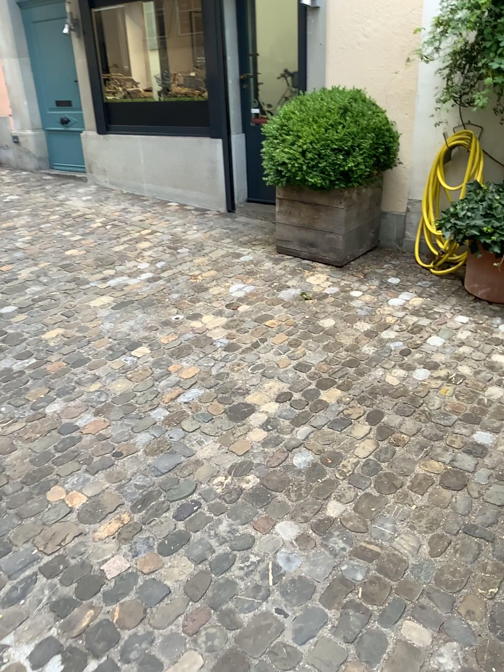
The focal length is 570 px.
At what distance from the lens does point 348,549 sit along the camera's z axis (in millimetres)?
1853

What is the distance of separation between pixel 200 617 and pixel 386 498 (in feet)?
2.56

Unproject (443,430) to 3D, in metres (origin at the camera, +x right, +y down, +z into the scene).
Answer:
(0.80, 0.40, 2.40)

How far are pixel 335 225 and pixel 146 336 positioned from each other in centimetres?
160

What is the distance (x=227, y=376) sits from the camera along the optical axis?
9.23 feet

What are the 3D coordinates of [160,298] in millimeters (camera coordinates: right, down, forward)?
(-587, -237, 3662)

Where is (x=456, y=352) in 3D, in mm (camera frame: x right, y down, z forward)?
(1070, 88, 3002)

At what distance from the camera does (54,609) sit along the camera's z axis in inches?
66.0

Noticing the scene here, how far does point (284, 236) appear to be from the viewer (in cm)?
437

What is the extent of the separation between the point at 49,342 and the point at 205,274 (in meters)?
1.24

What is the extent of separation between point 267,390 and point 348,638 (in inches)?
50.4

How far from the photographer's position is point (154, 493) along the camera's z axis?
82.8 inches

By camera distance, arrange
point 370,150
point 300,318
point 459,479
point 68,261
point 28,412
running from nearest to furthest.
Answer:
1. point 459,479
2. point 28,412
3. point 300,318
4. point 370,150
5. point 68,261

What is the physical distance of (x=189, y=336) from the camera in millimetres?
3196

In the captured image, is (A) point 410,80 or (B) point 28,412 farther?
(A) point 410,80

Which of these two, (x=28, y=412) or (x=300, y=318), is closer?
(x=28, y=412)

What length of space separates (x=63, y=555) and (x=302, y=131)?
293cm

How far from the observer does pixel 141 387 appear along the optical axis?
2734mm

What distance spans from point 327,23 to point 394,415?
3.22 meters

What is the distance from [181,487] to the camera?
6.98 ft

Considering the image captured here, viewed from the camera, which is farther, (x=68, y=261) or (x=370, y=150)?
(x=68, y=261)

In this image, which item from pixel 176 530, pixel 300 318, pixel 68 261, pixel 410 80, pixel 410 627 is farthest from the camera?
pixel 68 261

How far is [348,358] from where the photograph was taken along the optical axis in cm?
298
